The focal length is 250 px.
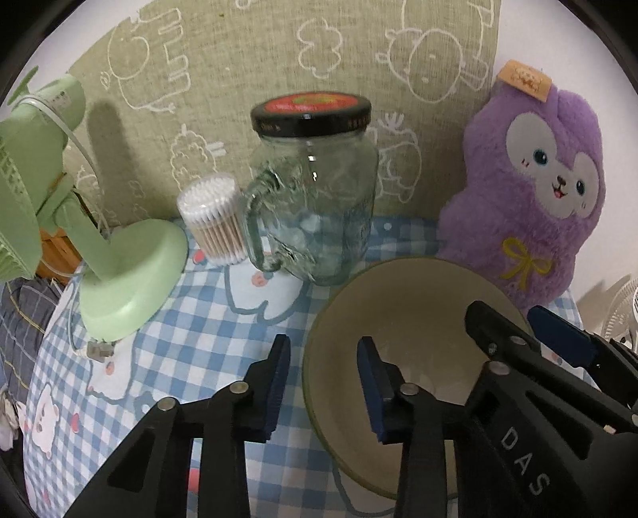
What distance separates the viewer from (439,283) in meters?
0.130

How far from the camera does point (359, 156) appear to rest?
129 mm

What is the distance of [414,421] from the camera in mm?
61

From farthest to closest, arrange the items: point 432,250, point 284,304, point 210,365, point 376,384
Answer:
point 432,250 → point 284,304 → point 210,365 → point 376,384

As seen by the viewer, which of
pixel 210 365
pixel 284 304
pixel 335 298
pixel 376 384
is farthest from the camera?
pixel 284 304

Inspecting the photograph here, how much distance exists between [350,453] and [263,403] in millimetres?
41

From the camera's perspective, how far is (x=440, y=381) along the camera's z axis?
0.127 metres

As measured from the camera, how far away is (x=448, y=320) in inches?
5.17

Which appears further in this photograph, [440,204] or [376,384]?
[440,204]

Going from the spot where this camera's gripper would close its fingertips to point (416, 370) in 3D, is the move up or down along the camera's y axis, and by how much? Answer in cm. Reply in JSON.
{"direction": "down", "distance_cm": 2.1}

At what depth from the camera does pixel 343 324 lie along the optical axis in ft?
0.386

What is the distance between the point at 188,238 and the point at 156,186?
0.278 feet

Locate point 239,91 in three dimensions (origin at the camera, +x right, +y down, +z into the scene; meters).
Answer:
(-0.071, -0.161, 0.156)

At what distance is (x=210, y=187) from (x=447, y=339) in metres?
0.215

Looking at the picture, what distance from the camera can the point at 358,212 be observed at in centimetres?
15.8

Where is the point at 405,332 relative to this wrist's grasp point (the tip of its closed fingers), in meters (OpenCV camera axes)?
(0.049, -0.003, 0.006)

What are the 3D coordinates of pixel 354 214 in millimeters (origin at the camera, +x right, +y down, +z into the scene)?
(22, -42, 158)

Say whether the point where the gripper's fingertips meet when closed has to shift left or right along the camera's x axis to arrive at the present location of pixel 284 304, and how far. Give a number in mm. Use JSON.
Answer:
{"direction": "left", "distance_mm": 31}

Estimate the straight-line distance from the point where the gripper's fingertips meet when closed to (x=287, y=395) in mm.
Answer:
56

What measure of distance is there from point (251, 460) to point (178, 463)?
102 millimetres

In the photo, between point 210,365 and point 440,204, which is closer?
point 210,365

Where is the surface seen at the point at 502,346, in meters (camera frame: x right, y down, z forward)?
(0.073, 0.028, 0.077)

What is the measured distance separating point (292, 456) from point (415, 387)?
0.106m

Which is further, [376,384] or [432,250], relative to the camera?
[432,250]

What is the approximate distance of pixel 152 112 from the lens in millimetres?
162

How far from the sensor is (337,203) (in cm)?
14.4

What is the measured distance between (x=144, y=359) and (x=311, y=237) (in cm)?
17.9
